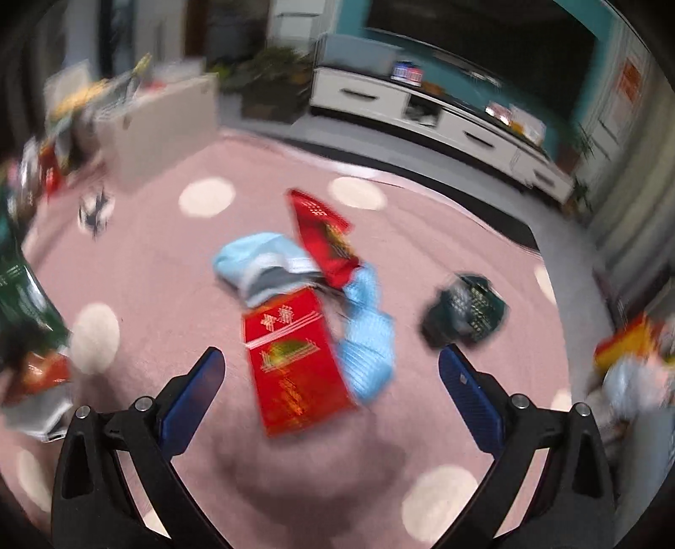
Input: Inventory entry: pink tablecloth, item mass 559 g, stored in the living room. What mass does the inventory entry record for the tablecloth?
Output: The inventory entry records a mass of 559 g.
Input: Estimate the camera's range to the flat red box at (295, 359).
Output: 5.7 inches
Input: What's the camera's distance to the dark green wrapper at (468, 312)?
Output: 7.0 inches
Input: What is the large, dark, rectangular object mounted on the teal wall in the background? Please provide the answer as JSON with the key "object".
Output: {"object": "television"}
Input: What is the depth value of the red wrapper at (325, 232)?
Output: 7.6 inches
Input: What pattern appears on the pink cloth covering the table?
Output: White polka dots
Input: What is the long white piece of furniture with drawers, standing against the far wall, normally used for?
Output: It is normally used for storing household items and for placing things on top.
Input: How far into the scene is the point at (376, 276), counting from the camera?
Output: 9.5 inches
